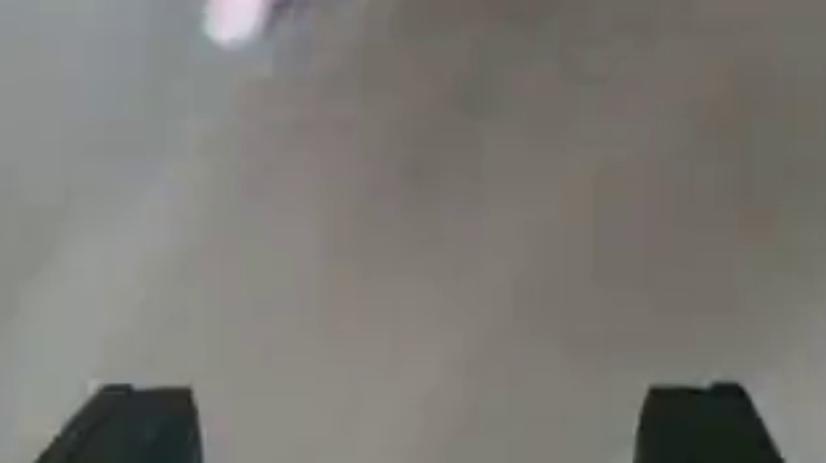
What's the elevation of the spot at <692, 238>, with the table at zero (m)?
0.000 m

